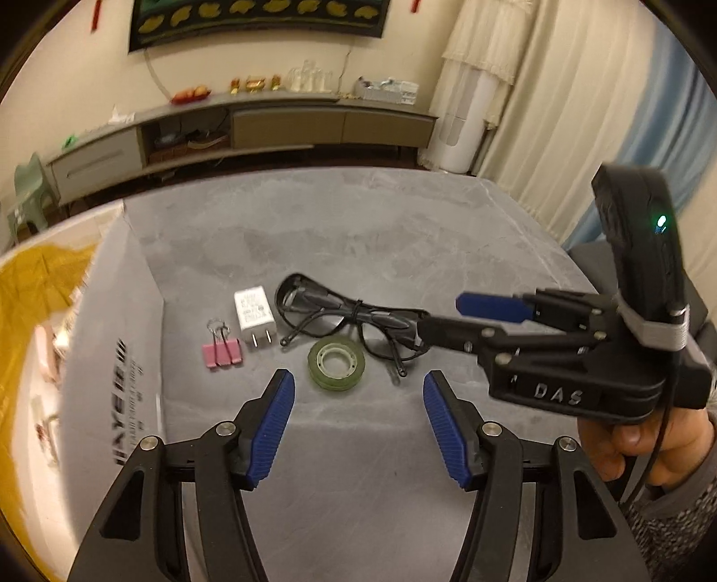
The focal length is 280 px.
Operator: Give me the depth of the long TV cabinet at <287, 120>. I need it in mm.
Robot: Approximately 1099 millimeters.
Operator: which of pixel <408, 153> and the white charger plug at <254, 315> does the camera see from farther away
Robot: Pixel <408, 153> is the more distant one.
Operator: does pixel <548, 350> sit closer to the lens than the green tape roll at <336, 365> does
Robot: Yep.
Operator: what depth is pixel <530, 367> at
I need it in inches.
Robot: 3.6 inches or so.
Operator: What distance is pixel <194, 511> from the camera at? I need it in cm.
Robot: Roughly 13.2 centimeters.
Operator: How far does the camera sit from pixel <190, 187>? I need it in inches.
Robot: Roughly 14.9 inches from the viewpoint.
